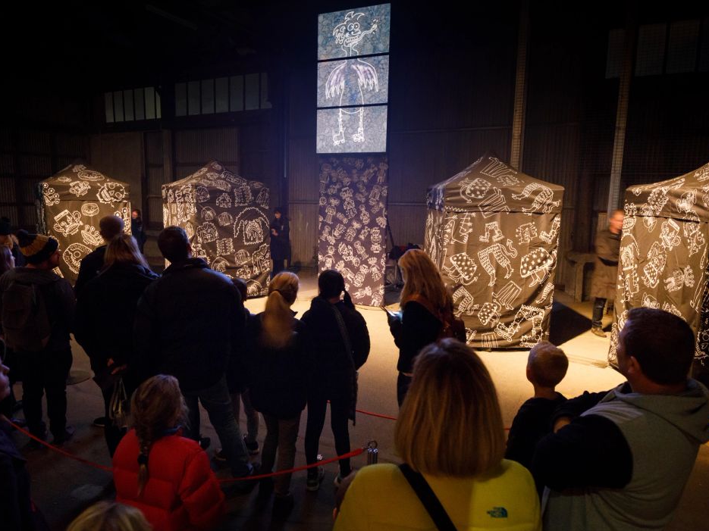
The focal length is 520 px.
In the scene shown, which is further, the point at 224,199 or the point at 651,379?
the point at 224,199

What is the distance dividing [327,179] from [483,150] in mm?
4324

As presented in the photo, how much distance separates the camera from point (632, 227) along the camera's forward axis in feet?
19.9

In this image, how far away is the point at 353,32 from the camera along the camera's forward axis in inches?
423

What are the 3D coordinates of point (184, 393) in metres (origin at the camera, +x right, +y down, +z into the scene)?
(-1.08, 0.81, 3.20)

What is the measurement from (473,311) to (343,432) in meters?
3.99

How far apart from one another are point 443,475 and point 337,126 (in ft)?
34.4

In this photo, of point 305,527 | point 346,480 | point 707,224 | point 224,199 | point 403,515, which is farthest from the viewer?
point 224,199

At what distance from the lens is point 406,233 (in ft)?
43.2

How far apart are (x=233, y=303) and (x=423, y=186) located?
10.2 meters

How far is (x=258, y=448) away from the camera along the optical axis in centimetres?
401

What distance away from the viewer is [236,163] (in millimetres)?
15377

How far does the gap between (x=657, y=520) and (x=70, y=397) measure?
5.07 meters

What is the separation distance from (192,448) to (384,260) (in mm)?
7395

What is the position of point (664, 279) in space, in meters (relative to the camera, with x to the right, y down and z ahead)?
(3.17, 0.15, 5.49)

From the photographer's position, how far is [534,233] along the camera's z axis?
689cm

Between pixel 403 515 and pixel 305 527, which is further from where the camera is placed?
pixel 305 527

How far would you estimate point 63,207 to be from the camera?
8952mm

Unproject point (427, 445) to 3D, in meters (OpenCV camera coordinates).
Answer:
(0.18, 0.45, 1.29)

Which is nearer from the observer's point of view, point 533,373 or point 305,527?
point 533,373

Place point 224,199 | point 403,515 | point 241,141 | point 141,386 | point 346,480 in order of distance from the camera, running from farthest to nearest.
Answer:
point 241,141
point 224,199
point 141,386
point 346,480
point 403,515

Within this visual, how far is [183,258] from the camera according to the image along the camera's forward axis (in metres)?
3.17

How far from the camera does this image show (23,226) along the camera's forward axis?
632 inches
